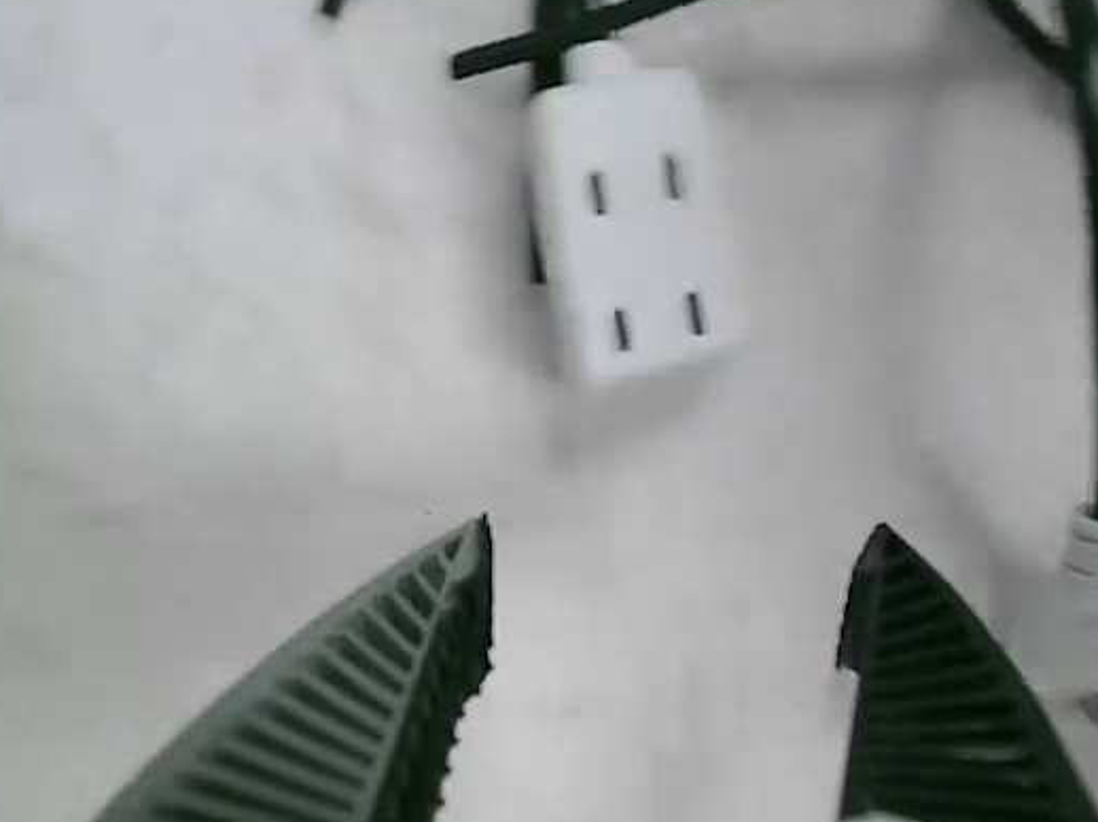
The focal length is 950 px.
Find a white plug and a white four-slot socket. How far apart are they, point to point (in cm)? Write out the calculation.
White plug: pixel (1094, 587), depth ≈ 17.9 cm
White four-slot socket: pixel (634, 255), depth ≈ 16.7 cm
Offset across the image ≈ 10.6 cm
Depth offset = 17.9 − 16.7 = 1.2 cm
Distance = √(offset across the image² + depth offset²) = √(10.6² + 1.2²) = 10.7 cm
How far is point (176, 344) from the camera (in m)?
0.189
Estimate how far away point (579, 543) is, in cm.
18.7
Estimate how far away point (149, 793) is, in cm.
8.3
